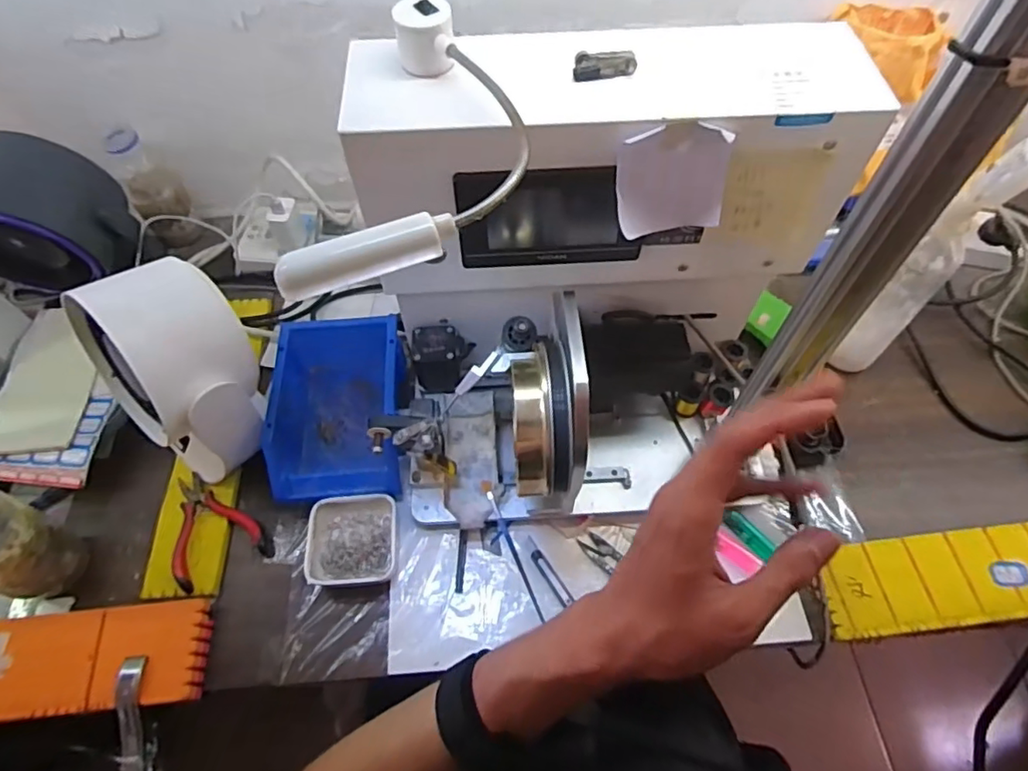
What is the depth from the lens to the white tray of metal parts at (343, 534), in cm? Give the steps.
Opposite edges: (305, 541), (396, 541)
Physical span parallel to the image plane ≈ 8.7 cm
Span in pixels = 396 − 305 = 91 px
Focal length ≈ 590 px
Depth = focal length × physical span / span in pixels = 590 × 8.7 / 91 = 56.4 cm
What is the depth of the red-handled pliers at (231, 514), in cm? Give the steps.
Opposite edges: (193, 474), (193, 594)
Physical span parallel to the image plane ≈ 12.0 cm
Span in pixels = 594 − 474 = 120 px
Depth = focal length × physical span / span in pixels = 590 × 12.0 / 120 = 59.0 cm
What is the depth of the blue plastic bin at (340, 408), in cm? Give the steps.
Opposite edges: (335, 319), (335, 497)
Physical span parallel to the image plane ≈ 18.7 cm
Span in pixels = 497 − 319 = 178 px
Depth = focal length × physical span / span in pixels = 590 × 18.7 / 178 = 62.0 cm
